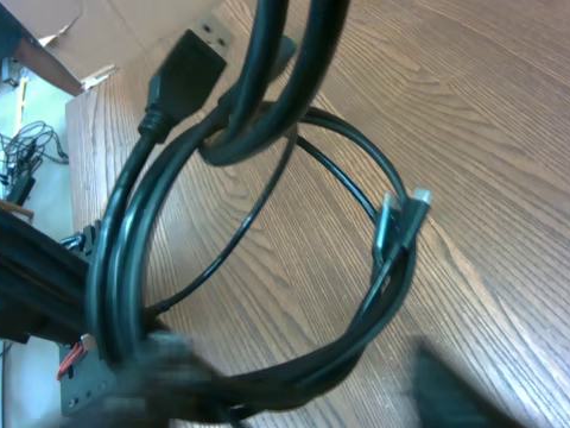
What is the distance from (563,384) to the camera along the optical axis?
0.283 m

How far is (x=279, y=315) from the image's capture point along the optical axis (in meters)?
0.401

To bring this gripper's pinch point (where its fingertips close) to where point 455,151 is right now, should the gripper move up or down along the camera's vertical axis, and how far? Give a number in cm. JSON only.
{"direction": "up", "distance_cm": 10.4}

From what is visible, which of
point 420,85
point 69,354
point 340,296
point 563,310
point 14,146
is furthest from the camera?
point 14,146

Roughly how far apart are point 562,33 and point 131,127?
65.4cm

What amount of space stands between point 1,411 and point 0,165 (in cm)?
168.6

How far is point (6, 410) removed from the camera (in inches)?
61.73

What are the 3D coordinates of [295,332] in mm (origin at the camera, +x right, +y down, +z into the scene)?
(10, 118, 386)

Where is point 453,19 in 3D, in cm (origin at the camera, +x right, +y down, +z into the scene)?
(23.6, -27.3, 52.5)

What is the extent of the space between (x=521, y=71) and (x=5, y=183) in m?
2.861

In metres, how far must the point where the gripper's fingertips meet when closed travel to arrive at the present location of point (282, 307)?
0.317

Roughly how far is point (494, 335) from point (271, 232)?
0.831 feet

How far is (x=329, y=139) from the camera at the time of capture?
497 mm

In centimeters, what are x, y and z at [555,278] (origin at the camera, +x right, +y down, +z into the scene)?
(23.3, 5.6, 32.0)

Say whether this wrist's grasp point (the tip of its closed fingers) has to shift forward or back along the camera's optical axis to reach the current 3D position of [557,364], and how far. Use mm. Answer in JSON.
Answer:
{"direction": "forward", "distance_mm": 196}

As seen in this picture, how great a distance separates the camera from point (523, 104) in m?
0.416

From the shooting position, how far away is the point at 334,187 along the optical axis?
0.456 m

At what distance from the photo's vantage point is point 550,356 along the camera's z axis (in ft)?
0.967

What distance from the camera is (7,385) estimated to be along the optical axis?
163.0cm

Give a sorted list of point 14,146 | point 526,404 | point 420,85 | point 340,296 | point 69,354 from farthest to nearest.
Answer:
1. point 14,146
2. point 420,85
3. point 69,354
4. point 340,296
5. point 526,404

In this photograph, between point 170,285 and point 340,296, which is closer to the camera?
point 340,296

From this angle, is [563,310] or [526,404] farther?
[563,310]

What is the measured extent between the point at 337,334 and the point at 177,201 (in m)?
0.300

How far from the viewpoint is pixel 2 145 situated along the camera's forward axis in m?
2.747

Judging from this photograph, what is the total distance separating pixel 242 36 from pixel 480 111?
0.451 metres

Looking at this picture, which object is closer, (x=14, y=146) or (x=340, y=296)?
(x=340, y=296)

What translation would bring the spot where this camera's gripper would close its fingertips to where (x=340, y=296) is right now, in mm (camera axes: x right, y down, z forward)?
(52, 49, 291)
